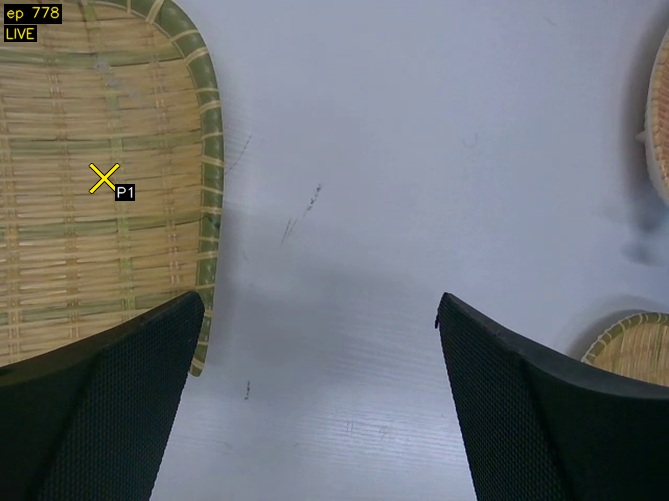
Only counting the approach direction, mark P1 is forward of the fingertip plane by 8.8cm.
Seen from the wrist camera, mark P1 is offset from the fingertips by 11.9cm left.
